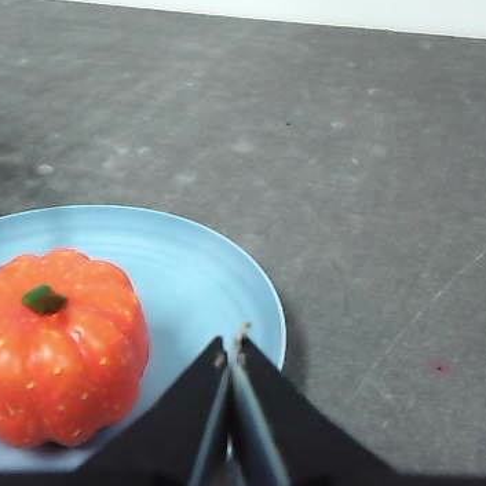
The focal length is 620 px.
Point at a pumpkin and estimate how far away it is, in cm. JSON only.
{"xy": [44, 343], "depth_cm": 22.1}
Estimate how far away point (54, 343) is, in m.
0.221
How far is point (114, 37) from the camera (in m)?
0.691
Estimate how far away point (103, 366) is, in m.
0.223
